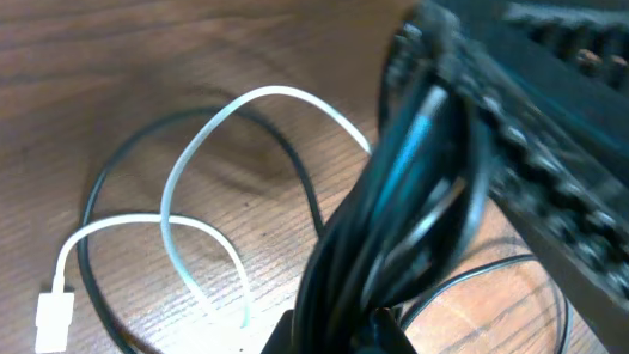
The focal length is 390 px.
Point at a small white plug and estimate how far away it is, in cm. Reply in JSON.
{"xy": [55, 303], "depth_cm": 18.5}
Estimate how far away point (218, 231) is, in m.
0.214
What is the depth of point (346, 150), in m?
0.246
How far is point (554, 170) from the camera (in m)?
0.057
